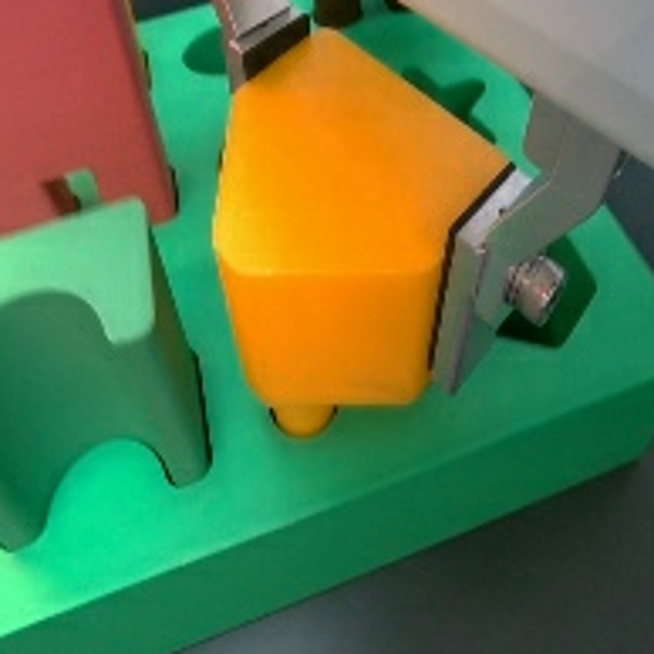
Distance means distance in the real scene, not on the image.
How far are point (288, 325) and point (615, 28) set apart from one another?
75 millimetres

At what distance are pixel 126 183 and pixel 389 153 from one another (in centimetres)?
10.6

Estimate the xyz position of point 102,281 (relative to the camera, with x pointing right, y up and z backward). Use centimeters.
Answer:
(-5.1, 0.8, -12.2)

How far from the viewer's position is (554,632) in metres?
0.172

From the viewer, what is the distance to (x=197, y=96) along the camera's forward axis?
0.246 meters

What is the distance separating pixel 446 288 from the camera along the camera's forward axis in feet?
0.383

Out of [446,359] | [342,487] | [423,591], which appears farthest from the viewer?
[423,591]

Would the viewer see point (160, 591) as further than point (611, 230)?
No

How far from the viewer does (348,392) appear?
0.133m

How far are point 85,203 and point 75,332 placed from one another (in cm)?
9.7

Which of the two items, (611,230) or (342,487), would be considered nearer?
(342,487)

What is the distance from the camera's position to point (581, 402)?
0.516 ft

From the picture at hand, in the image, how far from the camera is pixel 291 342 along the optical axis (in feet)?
0.400

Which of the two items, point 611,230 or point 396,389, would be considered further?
point 611,230

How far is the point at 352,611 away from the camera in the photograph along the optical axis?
17.9 centimetres

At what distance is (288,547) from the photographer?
0.151 metres

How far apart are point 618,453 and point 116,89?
199mm

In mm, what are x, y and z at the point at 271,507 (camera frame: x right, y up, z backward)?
(-16, -38, -146)

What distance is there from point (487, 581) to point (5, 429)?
0.154 m

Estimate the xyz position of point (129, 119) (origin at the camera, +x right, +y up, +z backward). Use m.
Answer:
(-0.066, 0.052, -0.178)

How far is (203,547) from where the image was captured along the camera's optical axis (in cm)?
14.1

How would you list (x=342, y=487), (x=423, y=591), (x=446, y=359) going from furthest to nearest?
(x=423, y=591), (x=342, y=487), (x=446, y=359)

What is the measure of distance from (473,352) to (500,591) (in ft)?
0.293
